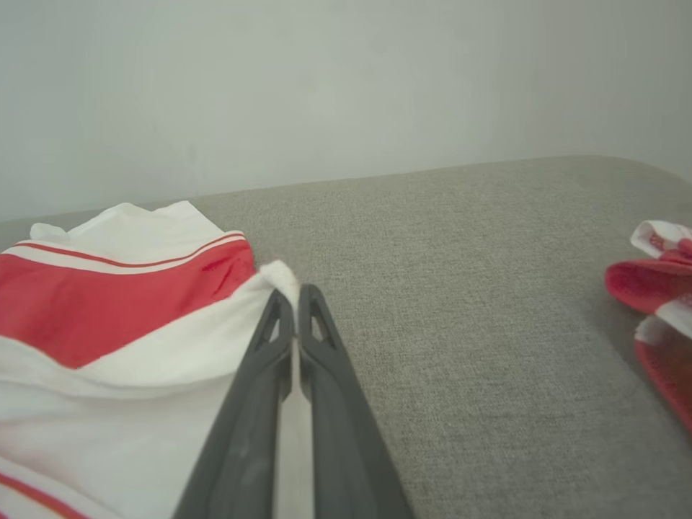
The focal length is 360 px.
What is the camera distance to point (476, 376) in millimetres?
151

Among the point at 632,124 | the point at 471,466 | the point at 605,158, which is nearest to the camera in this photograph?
the point at 471,466

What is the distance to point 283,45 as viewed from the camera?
0.407 metres

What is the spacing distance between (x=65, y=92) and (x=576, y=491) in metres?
0.584

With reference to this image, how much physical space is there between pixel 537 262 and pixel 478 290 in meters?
0.047

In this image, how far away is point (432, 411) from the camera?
0.139 m

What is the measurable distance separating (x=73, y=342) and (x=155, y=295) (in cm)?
4.7

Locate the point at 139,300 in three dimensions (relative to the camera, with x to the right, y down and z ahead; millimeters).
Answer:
(-119, 24, 191)

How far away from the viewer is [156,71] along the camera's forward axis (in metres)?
0.407

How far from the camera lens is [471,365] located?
0.156 meters

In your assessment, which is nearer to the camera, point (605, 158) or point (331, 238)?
point (331, 238)

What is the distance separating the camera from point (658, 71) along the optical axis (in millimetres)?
452

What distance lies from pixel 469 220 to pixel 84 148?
486 mm

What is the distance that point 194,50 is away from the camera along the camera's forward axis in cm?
40.0

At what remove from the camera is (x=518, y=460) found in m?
0.124

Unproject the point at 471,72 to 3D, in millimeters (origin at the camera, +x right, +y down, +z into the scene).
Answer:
(144, -217, 439)

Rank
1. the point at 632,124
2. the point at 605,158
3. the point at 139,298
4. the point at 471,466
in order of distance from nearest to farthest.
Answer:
the point at 471,466 < the point at 139,298 < the point at 605,158 < the point at 632,124

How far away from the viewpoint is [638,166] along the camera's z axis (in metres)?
0.359

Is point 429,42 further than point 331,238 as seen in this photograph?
Yes

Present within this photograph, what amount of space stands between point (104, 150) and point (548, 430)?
1.797 ft

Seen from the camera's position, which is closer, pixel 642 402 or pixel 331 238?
pixel 642 402

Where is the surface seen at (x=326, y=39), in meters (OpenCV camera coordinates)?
(-0.023, -0.245, 0.408)

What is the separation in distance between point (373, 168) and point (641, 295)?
0.376 m
